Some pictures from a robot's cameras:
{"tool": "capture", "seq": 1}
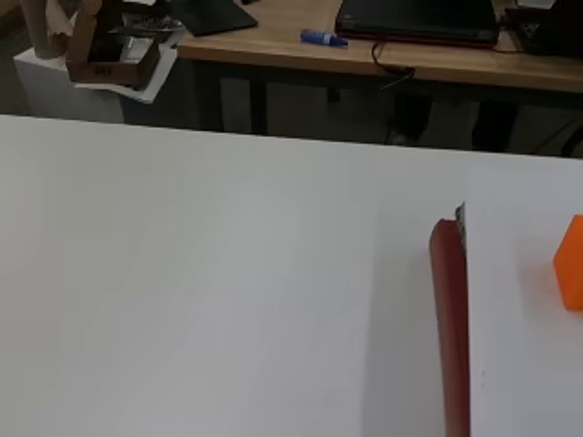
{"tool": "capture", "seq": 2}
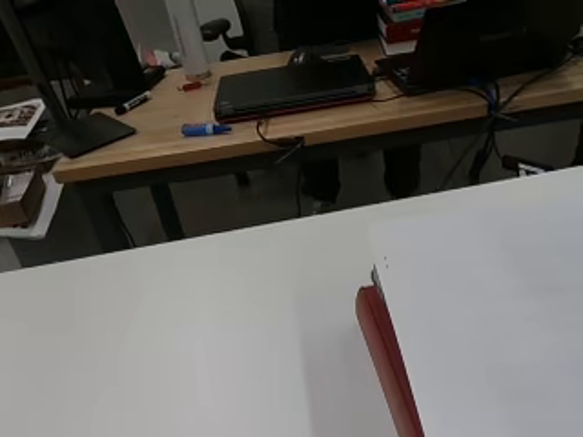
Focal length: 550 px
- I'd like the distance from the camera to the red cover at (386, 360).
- 43.2 centimetres
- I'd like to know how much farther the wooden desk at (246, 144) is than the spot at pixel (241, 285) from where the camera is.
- 55.5 centimetres
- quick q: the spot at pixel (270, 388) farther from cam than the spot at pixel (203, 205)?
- nope
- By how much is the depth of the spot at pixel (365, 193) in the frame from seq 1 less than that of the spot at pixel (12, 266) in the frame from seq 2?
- 76.7 centimetres
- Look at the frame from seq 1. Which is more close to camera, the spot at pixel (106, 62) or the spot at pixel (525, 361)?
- the spot at pixel (525, 361)
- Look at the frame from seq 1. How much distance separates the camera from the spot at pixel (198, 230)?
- 62.2 centimetres
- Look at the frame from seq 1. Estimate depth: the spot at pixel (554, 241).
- 46.8 centimetres
